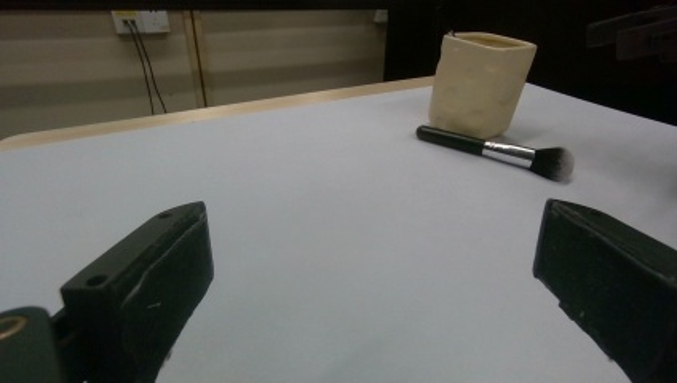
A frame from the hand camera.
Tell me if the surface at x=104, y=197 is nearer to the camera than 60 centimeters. Yes
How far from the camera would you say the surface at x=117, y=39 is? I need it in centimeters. 118.3 centimeters
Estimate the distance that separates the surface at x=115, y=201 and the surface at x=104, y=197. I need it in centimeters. 1.3 centimeters
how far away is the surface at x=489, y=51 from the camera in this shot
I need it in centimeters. 35.1 centimeters
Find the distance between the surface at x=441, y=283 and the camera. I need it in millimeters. 227 millimeters
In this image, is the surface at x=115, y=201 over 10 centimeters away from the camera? Yes
